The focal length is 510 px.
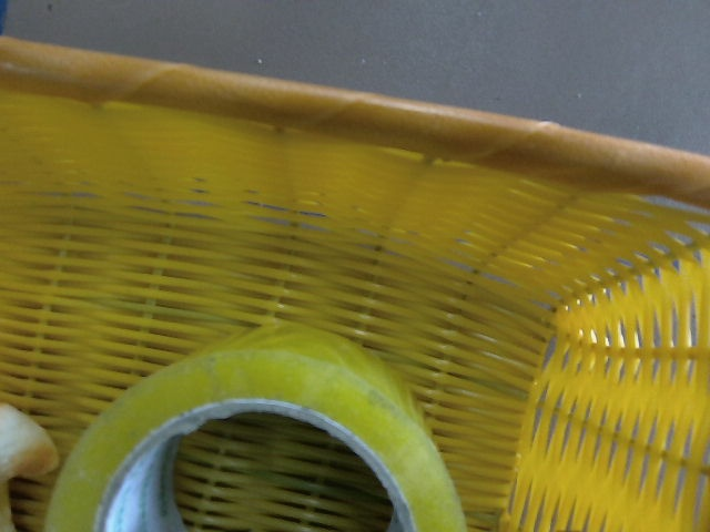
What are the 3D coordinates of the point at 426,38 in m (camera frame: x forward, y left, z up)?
(0.189, -0.026, 0.083)

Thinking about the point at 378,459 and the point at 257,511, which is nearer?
the point at 378,459

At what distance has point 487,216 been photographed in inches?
5.85

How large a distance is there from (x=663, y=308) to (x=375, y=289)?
0.285 ft

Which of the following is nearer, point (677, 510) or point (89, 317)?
point (677, 510)

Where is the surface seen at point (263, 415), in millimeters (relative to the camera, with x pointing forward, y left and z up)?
(175, 32, -52)

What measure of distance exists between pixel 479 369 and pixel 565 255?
1.94 inches

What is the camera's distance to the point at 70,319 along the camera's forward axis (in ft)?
0.591

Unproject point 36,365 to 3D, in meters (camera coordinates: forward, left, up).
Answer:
(0.180, 0.113, -0.036)

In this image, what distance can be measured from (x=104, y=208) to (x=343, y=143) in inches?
3.91

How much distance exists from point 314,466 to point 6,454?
0.094 meters

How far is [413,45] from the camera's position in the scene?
0.621 ft

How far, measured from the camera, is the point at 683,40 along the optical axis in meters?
0.187

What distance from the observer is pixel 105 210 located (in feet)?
0.588

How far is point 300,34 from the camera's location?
190 millimetres

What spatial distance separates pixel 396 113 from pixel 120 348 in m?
0.127

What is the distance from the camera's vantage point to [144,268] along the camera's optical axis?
18.2 centimetres

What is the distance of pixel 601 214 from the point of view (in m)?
0.135

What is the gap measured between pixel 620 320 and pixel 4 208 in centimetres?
20.8

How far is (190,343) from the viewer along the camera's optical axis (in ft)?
0.587

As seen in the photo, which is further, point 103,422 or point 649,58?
point 649,58
